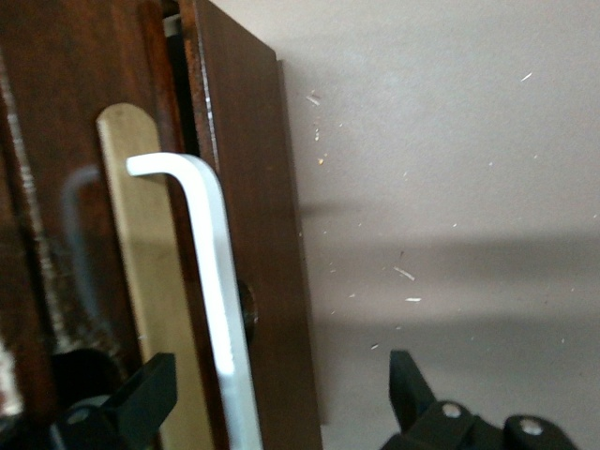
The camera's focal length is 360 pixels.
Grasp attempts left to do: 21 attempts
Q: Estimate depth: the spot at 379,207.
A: 10.5 in.
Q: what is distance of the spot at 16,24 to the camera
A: 4.1 in.
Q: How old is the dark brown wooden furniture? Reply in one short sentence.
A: I can't tell its age from the photo.
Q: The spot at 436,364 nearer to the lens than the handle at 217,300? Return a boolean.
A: False
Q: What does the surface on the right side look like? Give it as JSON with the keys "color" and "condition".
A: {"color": "light grey", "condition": "scattered with small bits of debris"}
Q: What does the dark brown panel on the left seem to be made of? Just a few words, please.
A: Dark, polished wood
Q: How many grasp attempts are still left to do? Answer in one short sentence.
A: There are 21 grasp attempts left to do.
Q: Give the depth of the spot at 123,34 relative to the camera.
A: 5.5 in.
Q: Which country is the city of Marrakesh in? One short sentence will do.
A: Marrakesh is in Morocco.
